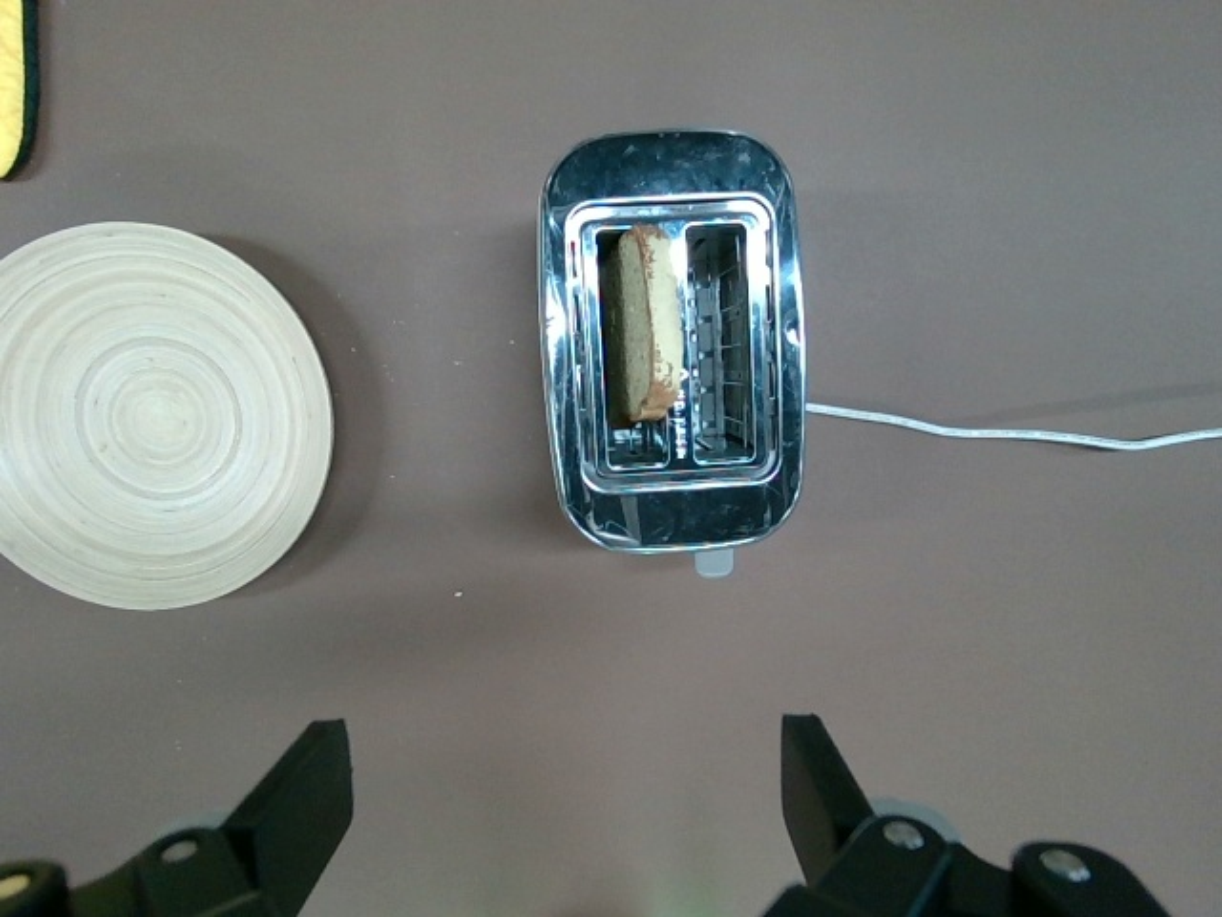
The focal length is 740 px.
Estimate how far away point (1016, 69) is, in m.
0.59
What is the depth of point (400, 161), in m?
0.59
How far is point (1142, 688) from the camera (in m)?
0.66
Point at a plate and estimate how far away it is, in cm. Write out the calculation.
Pixel: (167, 425)
Opposite edges: (167, 228), (167, 608)
Apparent size = 608 - 228 = 380 px
Actual size ~ 30.0 cm
Depth = focal length * actual size / apparent size = 740 * 30.0 / 380 = 58.4 cm
